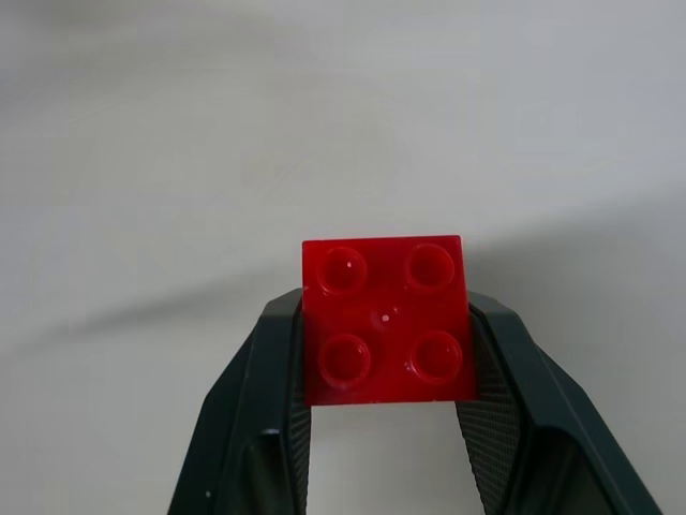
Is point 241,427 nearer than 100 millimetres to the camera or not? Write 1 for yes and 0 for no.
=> 1
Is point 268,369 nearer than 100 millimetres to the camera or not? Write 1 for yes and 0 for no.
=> 1
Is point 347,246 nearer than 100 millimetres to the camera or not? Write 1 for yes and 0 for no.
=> 1
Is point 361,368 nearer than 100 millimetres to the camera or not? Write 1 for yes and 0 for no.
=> 1
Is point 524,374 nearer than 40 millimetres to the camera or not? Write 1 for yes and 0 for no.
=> 0
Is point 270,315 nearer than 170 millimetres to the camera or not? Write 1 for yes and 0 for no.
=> 1
